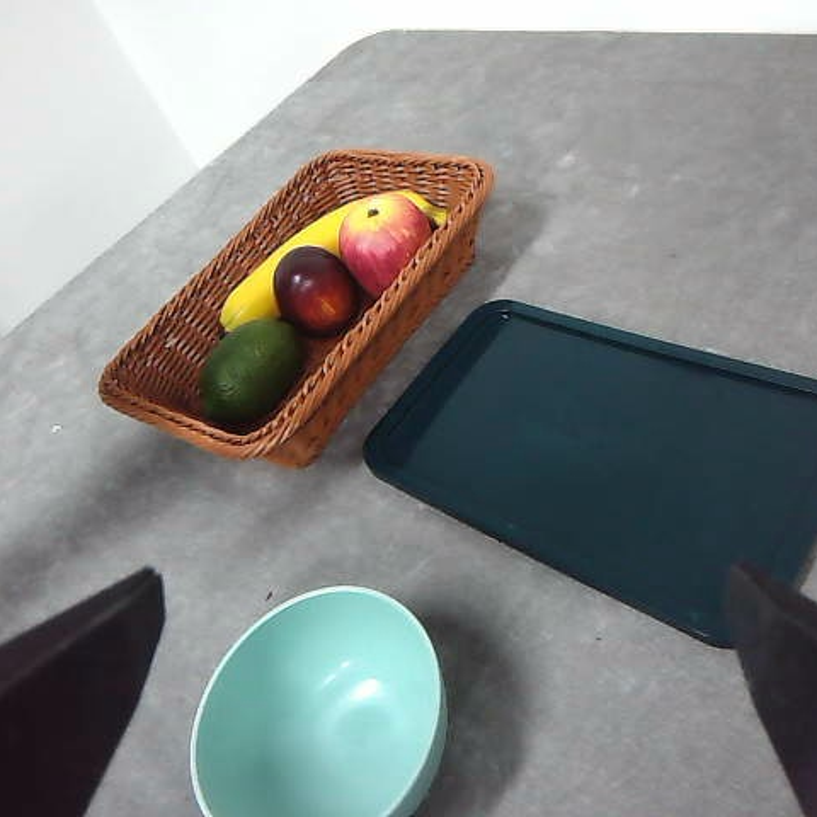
Query: What lateral offset do the fingertips have to make up to be aligned with the maroon fruit?
Result: Left by 3.6 inches
Query: What's the horizontal offset of the avocado from the tool tip in this view?
Result: Left by 5.2 inches
Query: Is the pointing axis of your fingers within 1 inch of the red-yellow apple? (Y/N)
Result: N
Query: how much to nudge the hand left or right for the dark flat tray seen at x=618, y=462
Result: Right by 3.9 inches
Query: In gripper-forward terms, how far away is the red-yellow apple from the tips?
Result: 17.4 inches
Query: Compute the distance along the gripper's forward axis from the finger tips to the maroon fruit.
Result: 17.1 inches
Query: How far past the fingertips, in the pointing direction, is the dark flat tray?
Result: 11.4 inches
